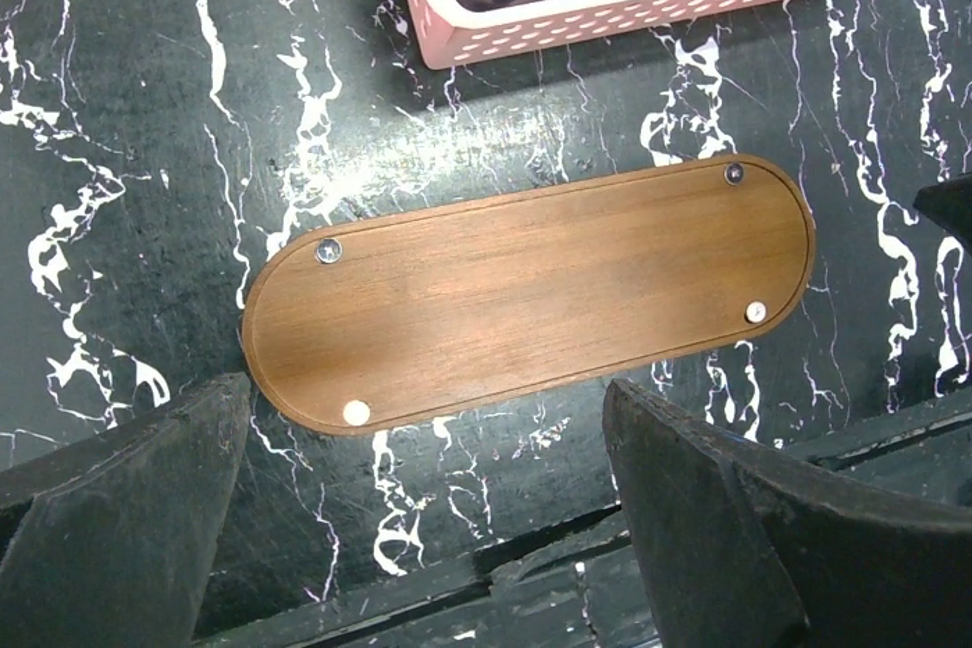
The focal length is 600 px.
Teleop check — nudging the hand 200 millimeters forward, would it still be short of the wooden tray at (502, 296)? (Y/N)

N.

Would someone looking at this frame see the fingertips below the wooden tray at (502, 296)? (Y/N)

Y.

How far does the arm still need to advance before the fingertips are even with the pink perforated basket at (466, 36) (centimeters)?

Approx. 16.9 centimeters.

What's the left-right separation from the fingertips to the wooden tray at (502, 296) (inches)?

About 1.4 inches right.

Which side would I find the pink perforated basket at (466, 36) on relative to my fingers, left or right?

Looks like right.

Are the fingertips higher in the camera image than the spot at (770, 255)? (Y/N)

N.

